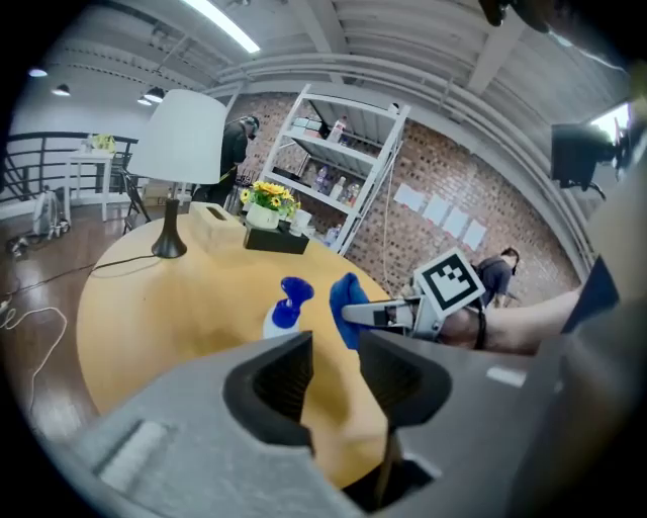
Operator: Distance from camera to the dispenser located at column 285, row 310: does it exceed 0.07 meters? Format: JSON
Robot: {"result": true}
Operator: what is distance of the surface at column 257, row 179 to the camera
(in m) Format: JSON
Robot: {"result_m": 1.91}
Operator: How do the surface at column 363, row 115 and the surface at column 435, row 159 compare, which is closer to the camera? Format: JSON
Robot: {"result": "surface at column 363, row 115"}
